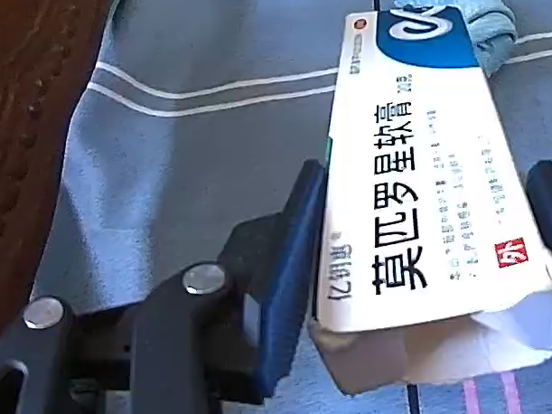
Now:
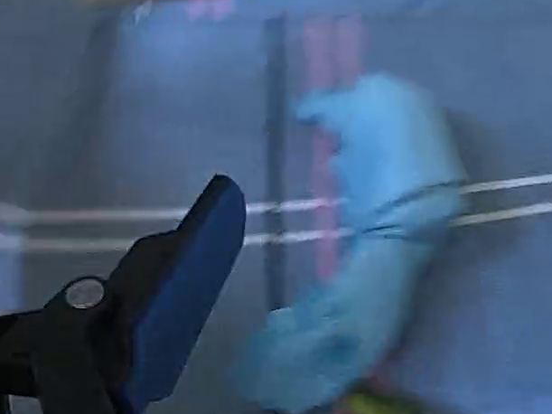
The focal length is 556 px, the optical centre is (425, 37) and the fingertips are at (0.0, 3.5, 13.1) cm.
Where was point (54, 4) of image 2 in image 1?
out of view
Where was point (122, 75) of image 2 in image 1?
[255, 6]
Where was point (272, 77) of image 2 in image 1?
out of view
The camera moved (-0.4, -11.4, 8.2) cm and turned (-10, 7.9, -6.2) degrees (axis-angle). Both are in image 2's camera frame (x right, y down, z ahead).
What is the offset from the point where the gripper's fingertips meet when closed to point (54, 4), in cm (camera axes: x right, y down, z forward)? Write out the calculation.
In image 1: out of view, so can't triangulate
Depth ~ 22.1 cm
Right of the camera ~ -17.6 cm
Down from the camera ~ -1.6 cm
Offset = (right, down, depth) - fingertips = (-17.6, -1.6, 22.1) - (0.0, 3.5, 13.1) = (-17.6, -5.1, 9.0) cm
Is that point where the fingertips would close? no
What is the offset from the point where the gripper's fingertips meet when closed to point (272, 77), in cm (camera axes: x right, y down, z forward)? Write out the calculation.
In image 1: out of view, so can't triangulate
Depth ~ 25.2 cm
Right of the camera ~ -7.1 cm
Down from the camera ~ 1.8 cm
Offset = (right, down, depth) - fingertips = (-7.1, 1.8, 25.2) - (0.0, 3.5, 13.1) = (-7.1, -1.7, 12.1) cm
Is that point where the fingertips would close? no
